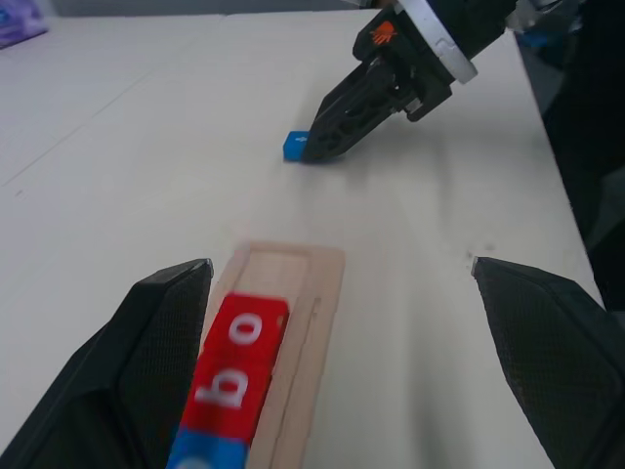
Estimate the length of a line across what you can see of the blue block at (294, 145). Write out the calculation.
Physical size ~ 2.2 cm
Endpoints: (289, 160), (300, 131)
Apparent size = sqrt((300 - 289)**2 + (160 - 131)**2) = 31 px
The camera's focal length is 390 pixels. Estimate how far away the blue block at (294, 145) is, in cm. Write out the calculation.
Distance from the camera = focal length * physical size / apparent size = 390 * 2.2 / 31 = 27.7 cm
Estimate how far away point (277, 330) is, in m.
0.166
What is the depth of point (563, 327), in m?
0.069
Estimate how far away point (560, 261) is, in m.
0.194
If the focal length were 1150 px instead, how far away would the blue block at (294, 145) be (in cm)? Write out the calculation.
Distance from the camera = focal length * physical size / apparent size = 1150 * 2.2 / 31 = 81.6 cm
